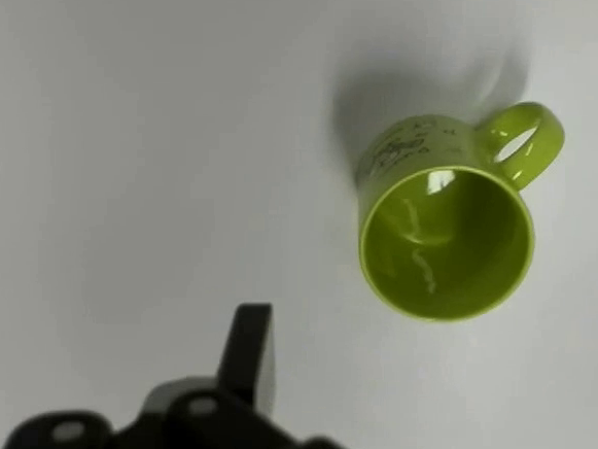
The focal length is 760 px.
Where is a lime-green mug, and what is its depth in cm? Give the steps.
Position in the image: (446, 236)
Endpoints: (458, 120), (468, 316)
Size in the image = √((468 - 458)² + (316 - 120)²) = 196 px
Physical size ≈ 10.7 cm
Depth = focal length × physical size / size in the image = 760 × 10.7 / 196 = 41.5 cm
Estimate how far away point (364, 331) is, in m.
0.493
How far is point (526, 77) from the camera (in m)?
0.423
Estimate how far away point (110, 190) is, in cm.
45.4
